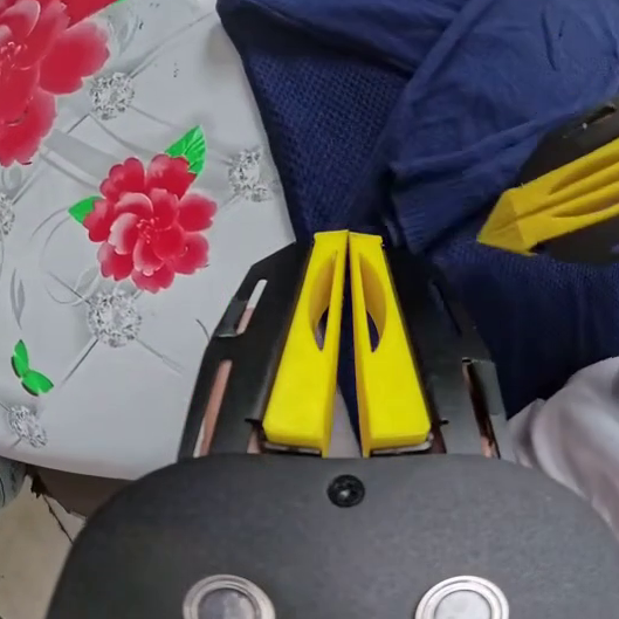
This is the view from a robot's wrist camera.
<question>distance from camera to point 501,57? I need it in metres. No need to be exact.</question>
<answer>0.15</answer>
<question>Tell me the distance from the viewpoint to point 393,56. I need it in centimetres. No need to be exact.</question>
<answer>14</answer>
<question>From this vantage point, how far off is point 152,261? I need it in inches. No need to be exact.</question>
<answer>6</answer>
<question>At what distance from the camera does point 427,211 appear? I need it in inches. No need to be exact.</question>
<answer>6</answer>
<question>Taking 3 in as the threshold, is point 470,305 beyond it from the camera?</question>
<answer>Yes.</answer>
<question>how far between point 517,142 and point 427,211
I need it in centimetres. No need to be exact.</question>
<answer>8</answer>
